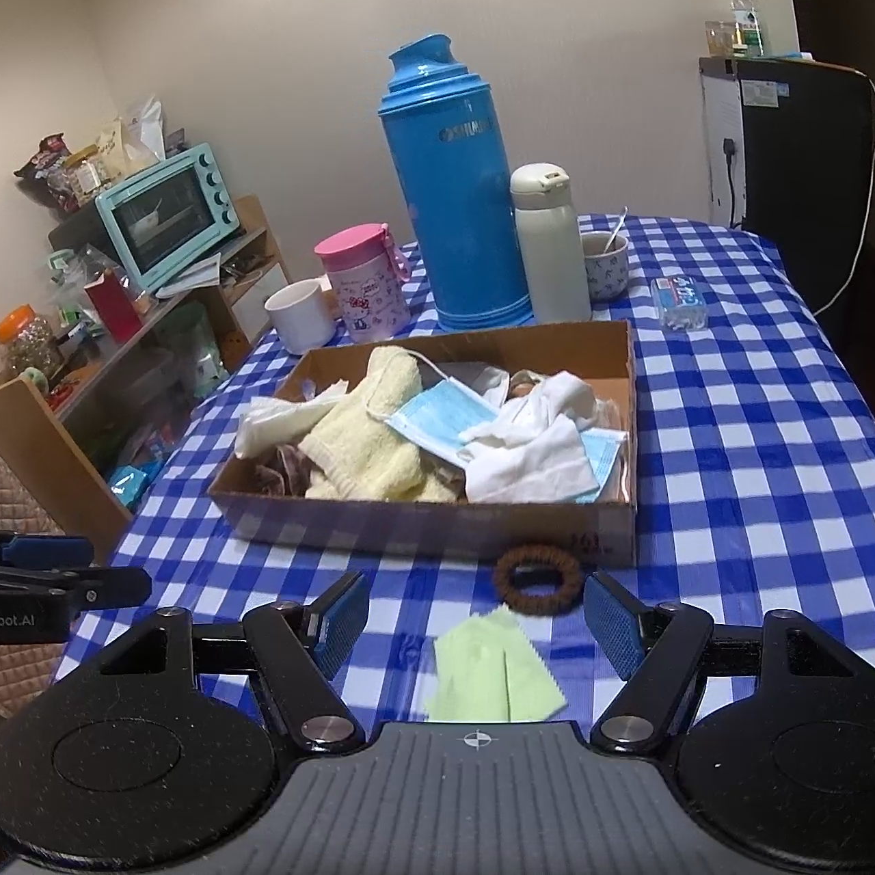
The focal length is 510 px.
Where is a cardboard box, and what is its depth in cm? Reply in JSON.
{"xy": [597, 351], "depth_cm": 45.6}
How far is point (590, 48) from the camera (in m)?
0.858
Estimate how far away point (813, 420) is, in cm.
38.1
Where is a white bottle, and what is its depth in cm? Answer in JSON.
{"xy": [547, 231], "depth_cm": 48.1}
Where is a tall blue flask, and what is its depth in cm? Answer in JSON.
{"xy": [437, 114], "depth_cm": 42.5}
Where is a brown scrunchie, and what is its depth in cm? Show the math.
Location: (529, 555)
Edges: (537, 545), (537, 615)
Span in the image = 615 - 545 = 70 px
Actual span: about 4.6 cm
Distance from the camera = focal length * actual span / span in the image = 510 * 4.6 / 70 = 33.5 cm
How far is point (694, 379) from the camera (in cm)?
45.4
